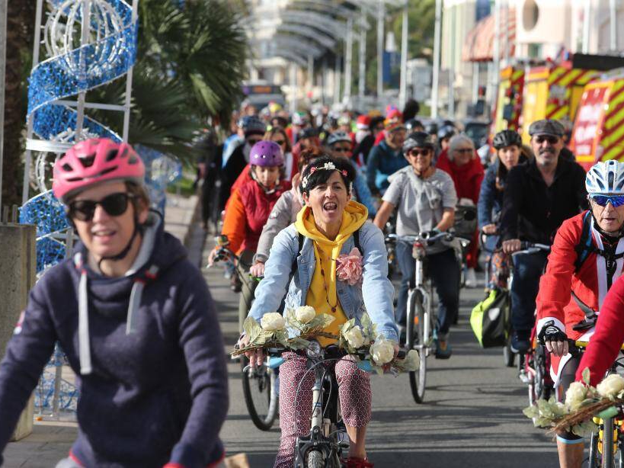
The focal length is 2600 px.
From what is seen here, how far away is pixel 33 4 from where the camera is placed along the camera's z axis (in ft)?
83.8

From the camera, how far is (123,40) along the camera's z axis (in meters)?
16.7

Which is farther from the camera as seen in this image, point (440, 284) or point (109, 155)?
point (440, 284)

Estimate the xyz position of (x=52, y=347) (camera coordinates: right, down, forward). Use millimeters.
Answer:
(-701, 308, 7030)

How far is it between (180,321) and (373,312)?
4496 millimetres

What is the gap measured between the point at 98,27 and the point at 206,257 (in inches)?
836

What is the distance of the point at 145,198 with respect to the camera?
22.8 feet

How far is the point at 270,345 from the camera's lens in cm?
1084

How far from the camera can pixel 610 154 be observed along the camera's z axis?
40856mm

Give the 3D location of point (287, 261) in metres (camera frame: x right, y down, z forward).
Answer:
(-0.11, 0.12, 11.75)

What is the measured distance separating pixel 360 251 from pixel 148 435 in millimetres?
5239

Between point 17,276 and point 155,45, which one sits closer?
point 17,276

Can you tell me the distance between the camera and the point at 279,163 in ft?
59.8

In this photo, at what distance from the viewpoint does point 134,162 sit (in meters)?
6.92

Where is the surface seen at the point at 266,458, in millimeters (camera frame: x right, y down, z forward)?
(-257, 1263, 14618)

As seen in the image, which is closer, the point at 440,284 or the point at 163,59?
the point at 440,284

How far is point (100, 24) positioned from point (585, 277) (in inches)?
237

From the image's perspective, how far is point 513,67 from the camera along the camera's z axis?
56.9 meters

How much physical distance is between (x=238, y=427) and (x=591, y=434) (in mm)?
6227

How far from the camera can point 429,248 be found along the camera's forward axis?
62.9 ft

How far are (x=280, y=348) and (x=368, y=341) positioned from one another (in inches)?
16.3

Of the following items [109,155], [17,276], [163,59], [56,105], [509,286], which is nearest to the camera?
[109,155]

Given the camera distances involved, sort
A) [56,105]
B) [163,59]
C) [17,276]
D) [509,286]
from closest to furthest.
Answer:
1. [17,276]
2. [56,105]
3. [509,286]
4. [163,59]
